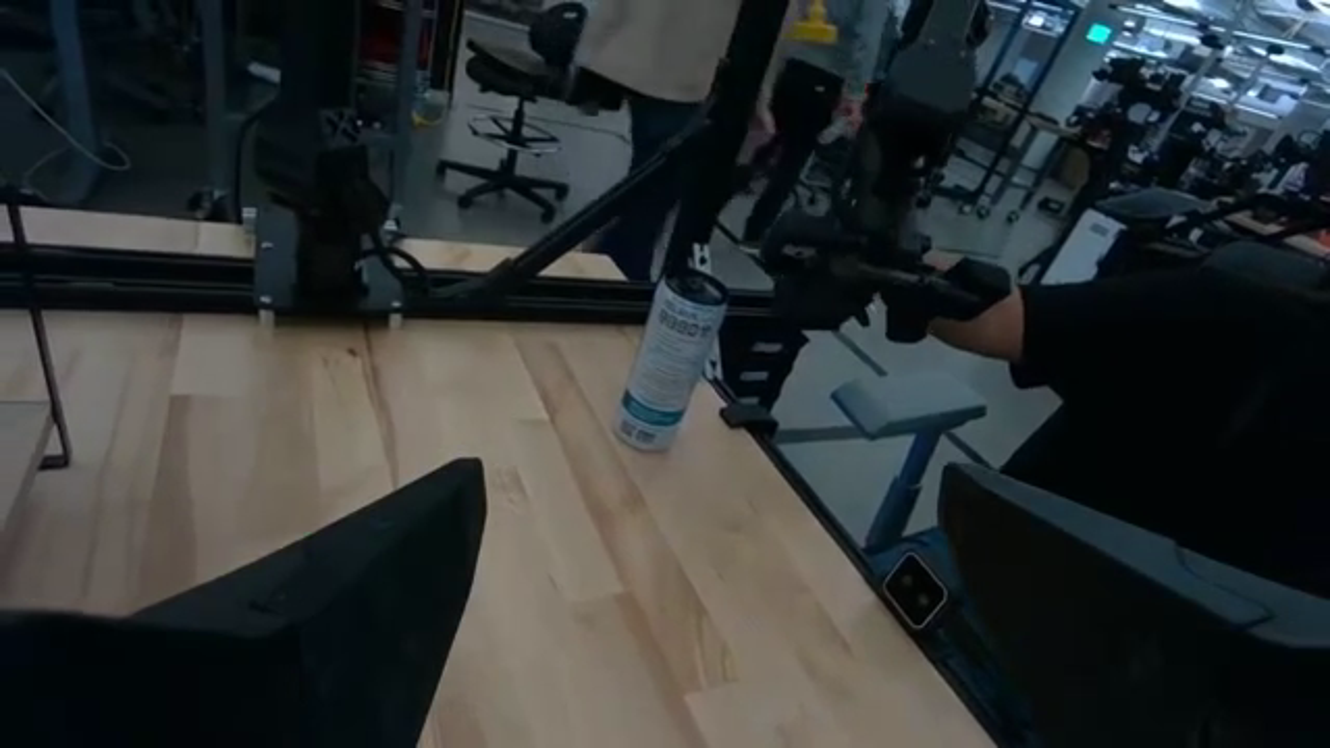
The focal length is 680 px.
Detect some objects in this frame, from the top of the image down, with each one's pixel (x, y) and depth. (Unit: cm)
- black office chair: [535, 73]; 314.6 cm
- white spray can: [688, 306]; 51.3 cm

